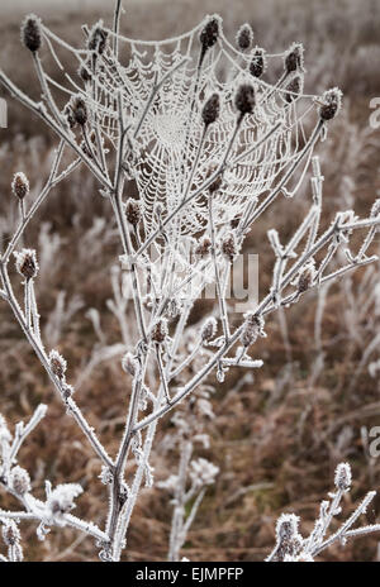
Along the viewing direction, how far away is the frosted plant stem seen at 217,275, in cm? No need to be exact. 35 centimetres
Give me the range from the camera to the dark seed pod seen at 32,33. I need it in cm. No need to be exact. 32 centimetres
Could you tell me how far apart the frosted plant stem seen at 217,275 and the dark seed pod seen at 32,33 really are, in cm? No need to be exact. 12 centimetres
